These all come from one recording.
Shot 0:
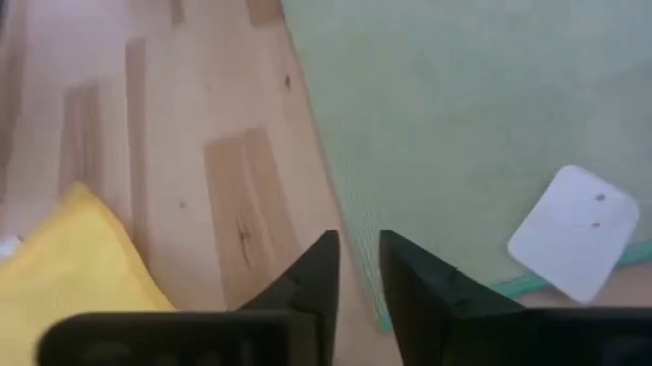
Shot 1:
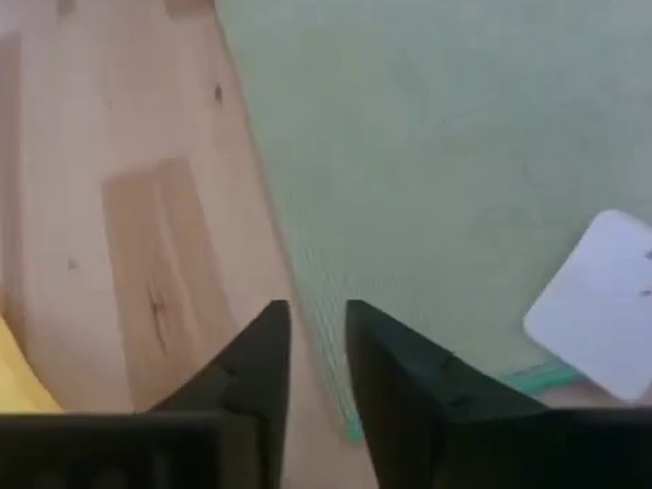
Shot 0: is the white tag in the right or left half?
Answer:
right
